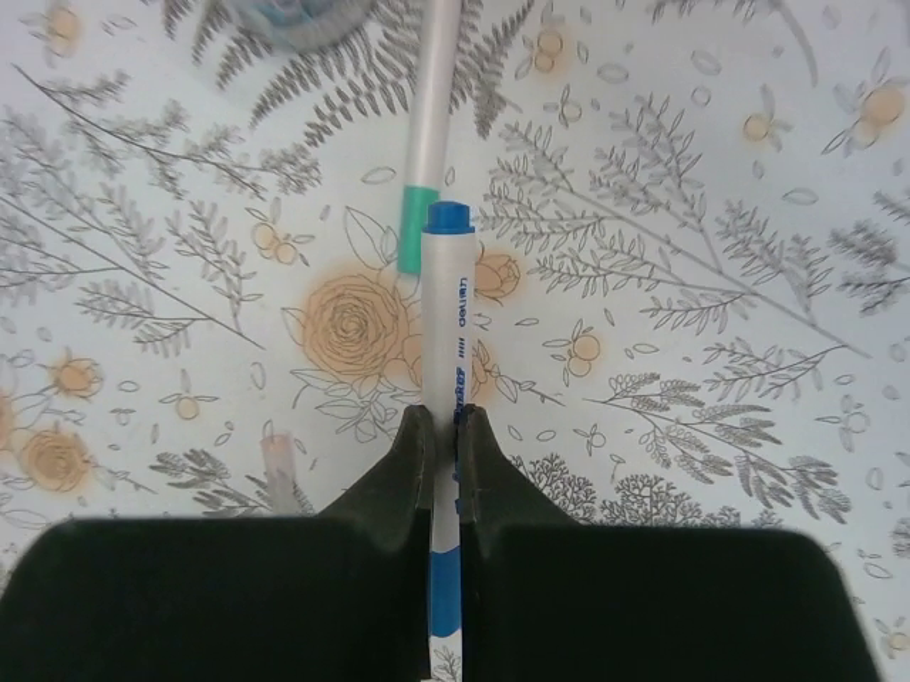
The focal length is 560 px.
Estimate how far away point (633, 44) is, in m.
0.19
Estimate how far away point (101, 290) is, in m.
0.22
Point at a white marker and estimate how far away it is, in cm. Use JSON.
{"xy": [428, 134], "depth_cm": 19.7}
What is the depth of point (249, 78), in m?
0.20
